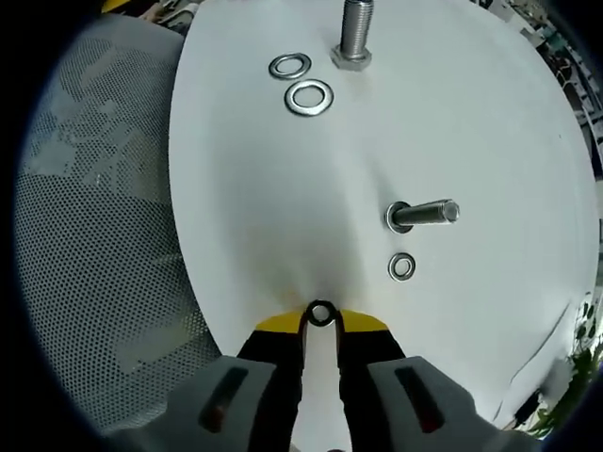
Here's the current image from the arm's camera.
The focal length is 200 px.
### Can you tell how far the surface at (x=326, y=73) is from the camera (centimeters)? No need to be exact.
13 cm

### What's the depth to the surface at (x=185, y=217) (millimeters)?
131 mm

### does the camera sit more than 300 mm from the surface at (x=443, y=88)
no

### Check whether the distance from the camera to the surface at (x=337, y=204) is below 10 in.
yes

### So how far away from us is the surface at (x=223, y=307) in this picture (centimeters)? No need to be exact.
13 cm

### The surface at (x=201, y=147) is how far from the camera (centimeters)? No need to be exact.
13 cm

